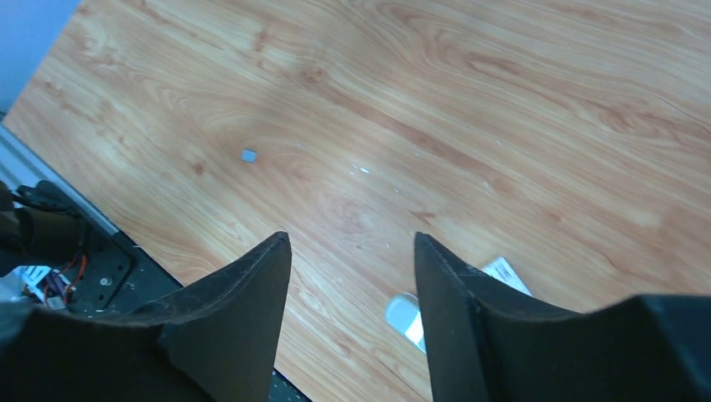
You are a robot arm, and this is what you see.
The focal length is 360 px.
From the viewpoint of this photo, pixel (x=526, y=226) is 31 cm away.
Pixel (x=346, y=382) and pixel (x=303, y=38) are 36 cm apart.
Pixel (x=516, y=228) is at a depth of 31 cm.
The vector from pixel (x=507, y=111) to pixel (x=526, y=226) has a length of 11 cm.
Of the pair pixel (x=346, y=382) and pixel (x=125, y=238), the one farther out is pixel (x=125, y=238).
